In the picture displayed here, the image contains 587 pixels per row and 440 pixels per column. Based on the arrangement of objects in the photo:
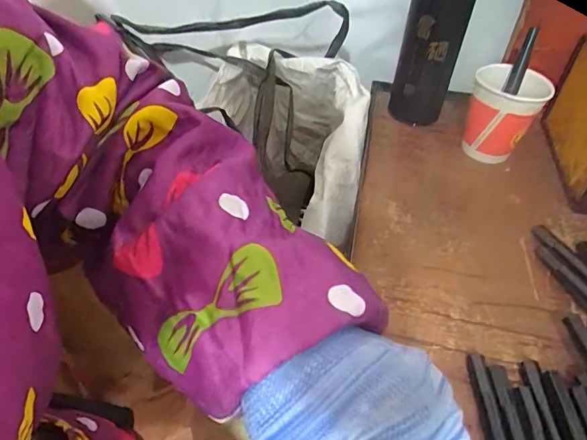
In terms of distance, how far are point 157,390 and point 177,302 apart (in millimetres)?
455

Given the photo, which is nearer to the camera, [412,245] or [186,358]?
[186,358]

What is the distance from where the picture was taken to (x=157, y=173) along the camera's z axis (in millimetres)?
222

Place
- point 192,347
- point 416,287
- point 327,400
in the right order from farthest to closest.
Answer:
point 416,287 → point 192,347 → point 327,400

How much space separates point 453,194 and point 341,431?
13.54 inches

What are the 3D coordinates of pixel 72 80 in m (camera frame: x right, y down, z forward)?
(-0.114, -0.072, 0.223)

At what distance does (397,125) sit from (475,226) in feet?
0.626

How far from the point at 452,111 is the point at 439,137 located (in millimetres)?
62

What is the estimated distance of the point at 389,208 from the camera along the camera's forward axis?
0.422 m

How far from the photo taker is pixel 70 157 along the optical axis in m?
0.214

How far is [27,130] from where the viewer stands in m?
0.209

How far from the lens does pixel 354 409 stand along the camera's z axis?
148 millimetres

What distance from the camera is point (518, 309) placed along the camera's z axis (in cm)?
34.6

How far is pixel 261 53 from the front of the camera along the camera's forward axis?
55.4 centimetres

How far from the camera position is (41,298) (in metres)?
0.196

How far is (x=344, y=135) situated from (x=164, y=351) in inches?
13.61

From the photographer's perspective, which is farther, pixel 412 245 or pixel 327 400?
pixel 412 245

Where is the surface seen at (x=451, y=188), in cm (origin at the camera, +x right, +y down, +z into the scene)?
(16.5, -3.3, 45.1)

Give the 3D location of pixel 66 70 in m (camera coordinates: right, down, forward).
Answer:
(-0.117, -0.077, 0.223)

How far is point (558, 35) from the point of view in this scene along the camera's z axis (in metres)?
0.501

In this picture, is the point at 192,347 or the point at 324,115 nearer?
the point at 192,347

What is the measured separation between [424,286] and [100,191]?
25.4cm

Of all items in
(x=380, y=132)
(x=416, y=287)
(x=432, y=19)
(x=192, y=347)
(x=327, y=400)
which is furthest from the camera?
(x=380, y=132)
